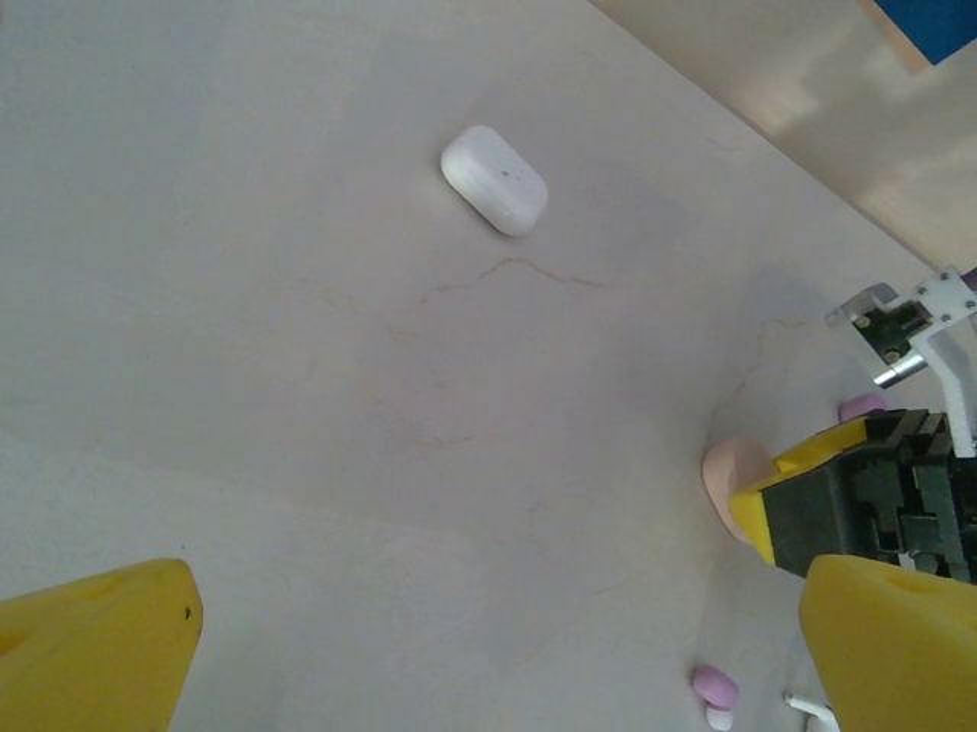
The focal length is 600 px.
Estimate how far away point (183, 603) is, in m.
0.093
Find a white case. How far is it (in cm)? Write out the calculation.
Position in the image: (492, 179)
Endpoints: (454, 139), (537, 222)
Apparent span = √((537 − 454)² + (222 − 139)²) = 117 px
Physical span ≈ 5.9 cm
Depth = focal length × physical span / apparent span = 600 × 5.9 / 117 = 30.3 cm
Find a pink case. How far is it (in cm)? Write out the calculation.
Position in the image: (728, 481)
Endpoints: (720, 517), (746, 438)
Apparent span = √((746 − 720)² + (517 − 438)²) = 83 px
Physical span ≈ 4.8 cm
Depth = focal length × physical span / apparent span = 600 × 4.8 / 83 = 34.7 cm
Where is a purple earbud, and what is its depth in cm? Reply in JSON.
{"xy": [713, 683], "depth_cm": 26.8}
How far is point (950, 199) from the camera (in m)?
0.665
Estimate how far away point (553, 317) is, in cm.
31.4
